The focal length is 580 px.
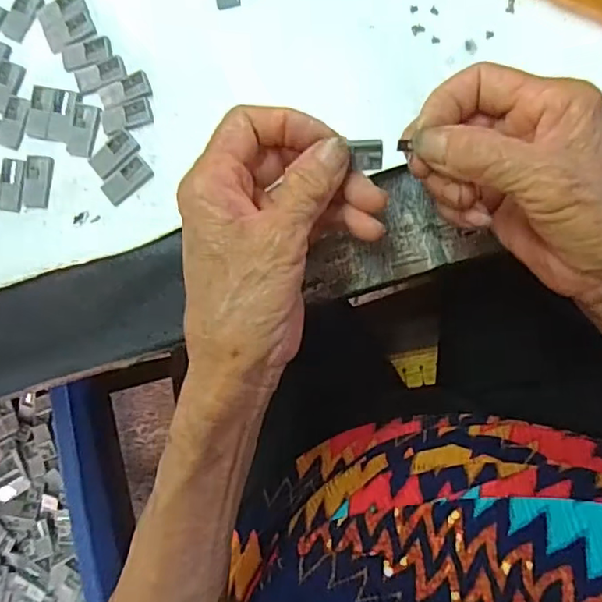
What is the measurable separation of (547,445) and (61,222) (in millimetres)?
296

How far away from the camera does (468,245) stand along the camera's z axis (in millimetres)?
294

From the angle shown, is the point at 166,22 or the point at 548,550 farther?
the point at 166,22

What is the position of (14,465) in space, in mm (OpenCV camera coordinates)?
(-231, 132, 499)

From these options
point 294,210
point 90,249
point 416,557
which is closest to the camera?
point 294,210

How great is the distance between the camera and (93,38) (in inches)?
12.80

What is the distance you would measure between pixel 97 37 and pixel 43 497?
35.8cm

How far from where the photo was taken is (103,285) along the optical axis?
30.9 cm

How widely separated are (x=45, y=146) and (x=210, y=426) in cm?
19.6

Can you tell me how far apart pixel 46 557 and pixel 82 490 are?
0.339ft

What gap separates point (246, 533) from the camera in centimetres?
38.4

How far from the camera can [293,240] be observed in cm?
21.8

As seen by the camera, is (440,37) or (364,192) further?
(440,37)

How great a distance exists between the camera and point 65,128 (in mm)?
324

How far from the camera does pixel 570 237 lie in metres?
0.207

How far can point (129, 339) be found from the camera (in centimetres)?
31.0

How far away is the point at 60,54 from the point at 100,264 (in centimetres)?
12.3

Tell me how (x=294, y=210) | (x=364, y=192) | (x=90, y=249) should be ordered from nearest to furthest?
(x=294, y=210) < (x=364, y=192) < (x=90, y=249)

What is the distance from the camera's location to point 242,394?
0.753ft

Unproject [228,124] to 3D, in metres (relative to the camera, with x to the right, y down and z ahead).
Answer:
(-0.029, -0.073, 0.239)

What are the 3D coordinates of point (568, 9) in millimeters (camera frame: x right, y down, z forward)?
(140, -152, 287)

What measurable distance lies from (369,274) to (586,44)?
0.539 ft

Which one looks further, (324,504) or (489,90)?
(324,504)
